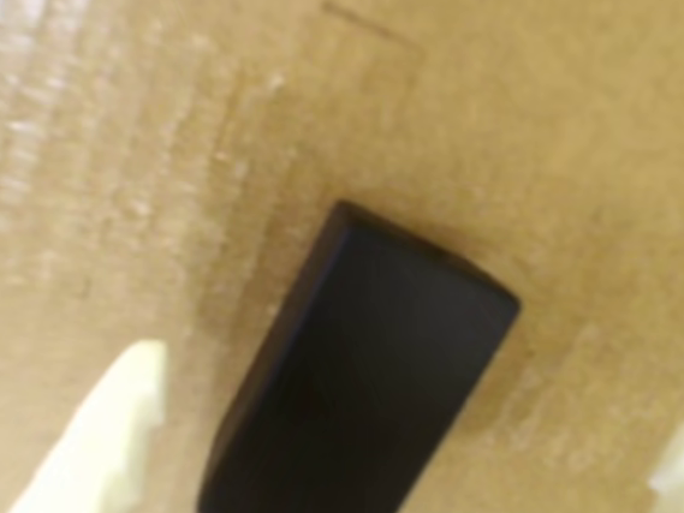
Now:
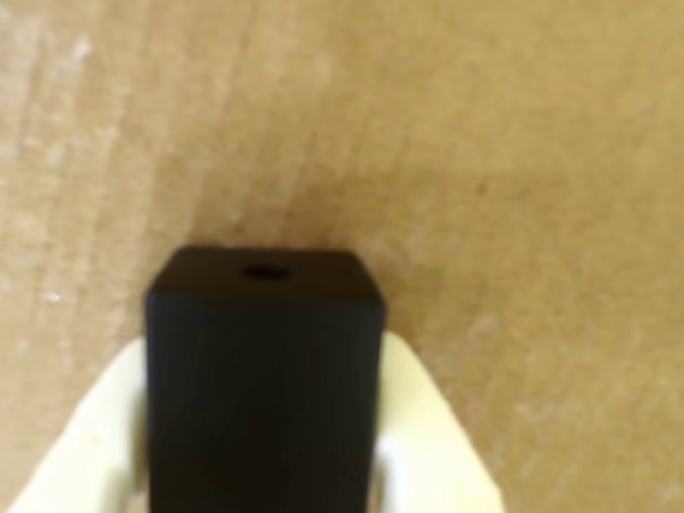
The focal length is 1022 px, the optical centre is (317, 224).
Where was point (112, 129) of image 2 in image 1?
[291, 149]
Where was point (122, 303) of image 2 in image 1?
[279, 298]
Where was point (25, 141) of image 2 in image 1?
[217, 155]
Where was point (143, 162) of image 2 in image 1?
[313, 179]
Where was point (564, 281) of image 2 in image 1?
[654, 300]
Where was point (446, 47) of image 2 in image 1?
[577, 97]
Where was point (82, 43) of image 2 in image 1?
[276, 77]
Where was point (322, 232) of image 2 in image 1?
[458, 247]
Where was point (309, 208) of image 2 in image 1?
[449, 226]
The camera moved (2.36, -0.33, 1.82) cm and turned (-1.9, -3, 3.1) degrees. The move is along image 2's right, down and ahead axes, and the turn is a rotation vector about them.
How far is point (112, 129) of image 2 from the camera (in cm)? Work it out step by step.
Same point in image 1: (291, 149)
Lens distortion: small
With the camera's turn undone = (291, 149) rotated by (1.9, 3, -3.1) degrees = (340, 115)
Parallax in x = 340 - 112 = 228 px
Pixels from centre = 340 - 317 = 23 px
Depth = (focal length * move right - pixels from centre * move ahead) / parallax = (1022 * 2.36 - 23 * 1.82) / 228 = (2411.92 - 41.86) / 228 = 2370.06 / 228 = 10.4 cm
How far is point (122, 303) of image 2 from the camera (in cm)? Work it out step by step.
Same point in image 1: (279, 298)
Lens distortion: small
With the camera's turn undone = (279, 298) rotated by (1.9, 3, -3.1) degrees = (336, 264)
Parallax in x = 336 - 122 = 214 px
Pixels from centre = 336 - 317 = 19 px
Depth = (focal length * move right - pixels from centre * move ahead) / parallax = (1022 * 2.36 - 19 * 1.82) / 214 = (2411.92 - 34.58) / 214 = 2377.34 / 214 = 11.1 cm
